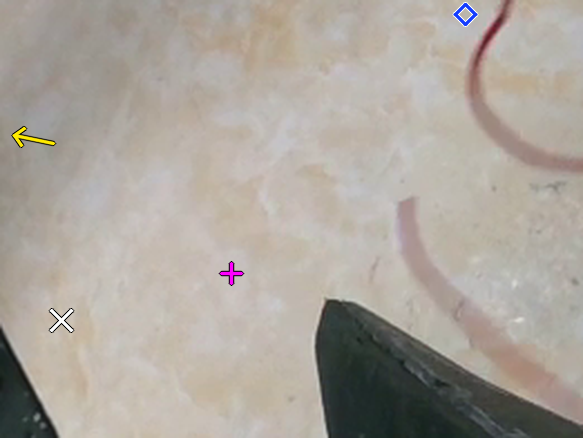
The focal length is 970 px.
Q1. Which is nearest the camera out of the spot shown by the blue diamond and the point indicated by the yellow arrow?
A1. the spot shown by the blue diamond

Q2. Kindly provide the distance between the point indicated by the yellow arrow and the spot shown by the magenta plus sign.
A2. 20.3 cm

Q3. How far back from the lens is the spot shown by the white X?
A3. 48.3 cm

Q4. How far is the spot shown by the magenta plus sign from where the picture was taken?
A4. 42.1 cm

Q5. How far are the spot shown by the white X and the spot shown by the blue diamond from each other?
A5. 24.4 cm

